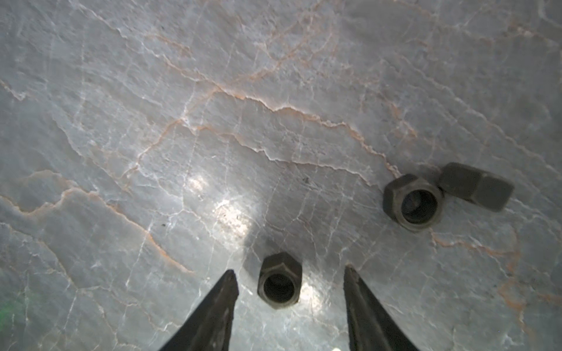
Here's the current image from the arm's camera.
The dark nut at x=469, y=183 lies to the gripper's right.
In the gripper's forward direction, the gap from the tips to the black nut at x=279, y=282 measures 5 millimetres.
